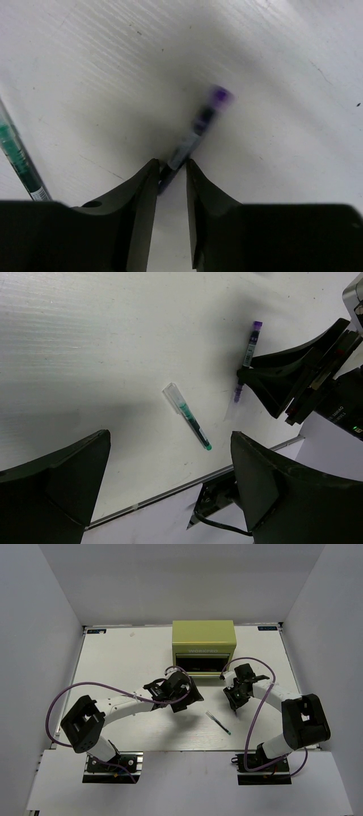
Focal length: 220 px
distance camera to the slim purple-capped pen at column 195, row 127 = 13.1 centimeters
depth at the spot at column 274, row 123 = 12.8 centimeters
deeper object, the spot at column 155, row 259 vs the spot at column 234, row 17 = the spot at column 155, row 259
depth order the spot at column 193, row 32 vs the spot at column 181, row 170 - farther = the spot at column 181, row 170
